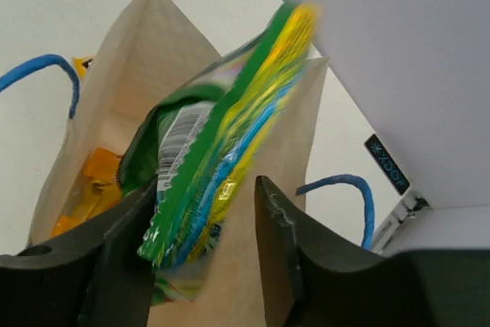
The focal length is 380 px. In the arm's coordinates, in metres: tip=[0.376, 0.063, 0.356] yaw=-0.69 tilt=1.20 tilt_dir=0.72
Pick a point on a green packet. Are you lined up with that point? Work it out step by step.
Green packet: pixel (226, 147)
Where the gripper would land if lowered vertically: (210, 184)
Gap right in the image ≈ -0.009 m, ignoring height (the point only appears right of the landing spot because of the viewpoint)
Gap up in the image ≈ 0.004 m
Image right, in the arm's axes = (cos(yaw), sin(yaw)) = (cos(-0.69), sin(-0.69)) = (0.771, -0.637)
Image up, in the arm's axes = (-sin(yaw), cos(yaw)) = (0.637, 0.771)
Move = gap right × image right + gap up × image up = -0.009 × (0.771, -0.637) + 0.004 × (0.637, 0.771) = (-0.004, 0.009) m
Goal = tip + move = (0.376, 0.063) + (-0.004, 0.009) = (0.372, 0.072) m
Length of the move = √((-0.004)² + 0.009²) = 0.010 m
Lined up (within 0.02 m)? 0.010 < 0.02, so yes
